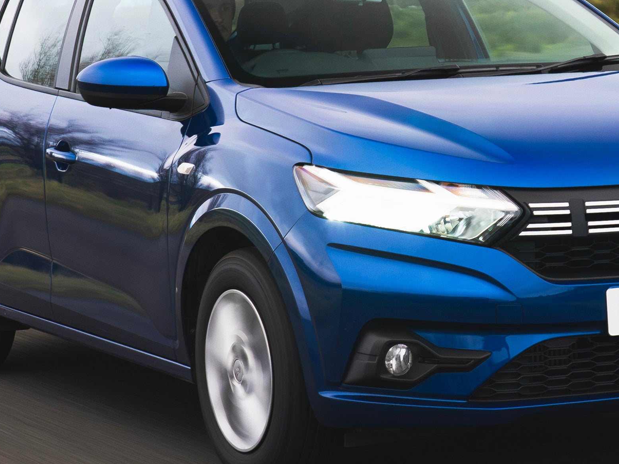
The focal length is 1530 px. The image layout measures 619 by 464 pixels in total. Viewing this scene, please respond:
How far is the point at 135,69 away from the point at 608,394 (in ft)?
5.95

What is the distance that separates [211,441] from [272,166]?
1.23 m

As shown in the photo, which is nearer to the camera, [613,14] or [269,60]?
[269,60]

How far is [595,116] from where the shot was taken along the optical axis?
4.29 m

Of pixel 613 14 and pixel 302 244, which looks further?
pixel 613 14

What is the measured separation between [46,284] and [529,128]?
7.60 ft

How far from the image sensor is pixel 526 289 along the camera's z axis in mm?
3972

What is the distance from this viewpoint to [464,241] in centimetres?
399

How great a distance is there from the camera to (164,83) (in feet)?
15.7

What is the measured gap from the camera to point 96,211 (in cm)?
532

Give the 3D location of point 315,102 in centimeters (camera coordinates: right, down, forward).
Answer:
(2, -39, 453)

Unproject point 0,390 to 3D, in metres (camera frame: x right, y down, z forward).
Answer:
(-1.27, 0.65, 6.37)

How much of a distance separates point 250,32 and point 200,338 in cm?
106

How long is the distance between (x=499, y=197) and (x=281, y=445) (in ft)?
3.30

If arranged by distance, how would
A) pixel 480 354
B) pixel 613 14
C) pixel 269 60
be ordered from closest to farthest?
pixel 480 354 → pixel 269 60 → pixel 613 14

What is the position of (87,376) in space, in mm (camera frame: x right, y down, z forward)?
(-946, 617, 6582)

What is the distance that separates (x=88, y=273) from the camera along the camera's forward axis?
545 cm

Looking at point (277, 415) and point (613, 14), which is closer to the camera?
point (277, 415)

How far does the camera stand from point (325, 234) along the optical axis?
4.16m

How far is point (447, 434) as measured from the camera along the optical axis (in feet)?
16.7

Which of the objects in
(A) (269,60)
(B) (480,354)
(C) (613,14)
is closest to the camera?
(B) (480,354)

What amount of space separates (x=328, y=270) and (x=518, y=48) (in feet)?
5.48

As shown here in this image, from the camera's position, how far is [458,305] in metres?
4.00
